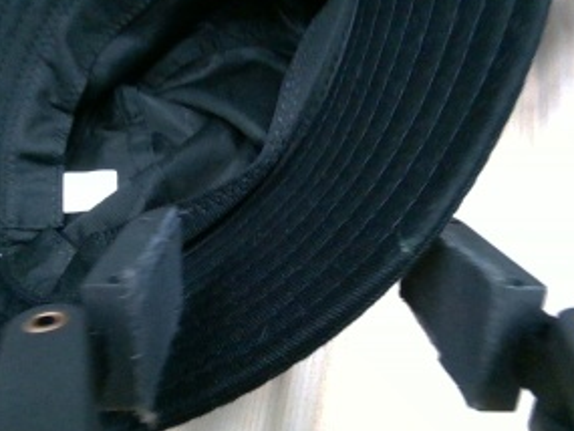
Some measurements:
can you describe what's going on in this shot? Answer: a dark fabric hat lies with its inside showing on a pale, wood-like surface. two dark gripper fingers reach in from the lower left and the right, on either side of the brim. the surface looks very bright on the right side.
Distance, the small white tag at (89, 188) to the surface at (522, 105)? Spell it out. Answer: nine inches
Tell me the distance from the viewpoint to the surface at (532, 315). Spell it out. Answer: three inches
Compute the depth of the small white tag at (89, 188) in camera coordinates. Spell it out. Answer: nine inches
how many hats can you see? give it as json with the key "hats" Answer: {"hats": 1}
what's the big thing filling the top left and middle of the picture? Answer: it's a black fabric hat with a stitched brim, seen from the inside.
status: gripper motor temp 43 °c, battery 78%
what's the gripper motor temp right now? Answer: 43 °c
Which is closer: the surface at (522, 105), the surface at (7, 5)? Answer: the surface at (7, 5)
